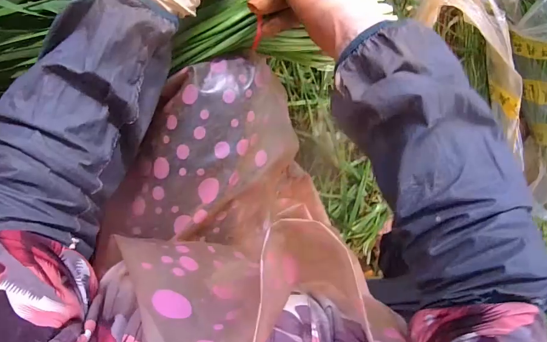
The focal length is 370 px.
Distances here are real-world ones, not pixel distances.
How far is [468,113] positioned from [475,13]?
1.683 feet

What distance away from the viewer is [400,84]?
195 millimetres

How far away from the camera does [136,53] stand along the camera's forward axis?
0.215 meters

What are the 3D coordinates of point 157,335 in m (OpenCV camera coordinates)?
(-0.056, 0.084, 0.168)

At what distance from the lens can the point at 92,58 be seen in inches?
7.40

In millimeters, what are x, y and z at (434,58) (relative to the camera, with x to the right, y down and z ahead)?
(107, -71, 220)

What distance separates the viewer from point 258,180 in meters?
0.338

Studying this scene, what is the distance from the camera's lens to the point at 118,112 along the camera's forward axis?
0.221 metres

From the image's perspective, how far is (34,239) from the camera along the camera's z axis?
170 millimetres

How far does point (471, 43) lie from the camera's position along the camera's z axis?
721mm

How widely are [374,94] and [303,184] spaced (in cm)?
36.0

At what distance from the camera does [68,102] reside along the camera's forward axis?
0.196 metres

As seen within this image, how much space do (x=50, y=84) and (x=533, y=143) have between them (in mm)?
1074

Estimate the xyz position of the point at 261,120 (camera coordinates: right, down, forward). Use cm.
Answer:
(-1.0, -4.2, 30.7)

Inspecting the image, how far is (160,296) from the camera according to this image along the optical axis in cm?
19.6
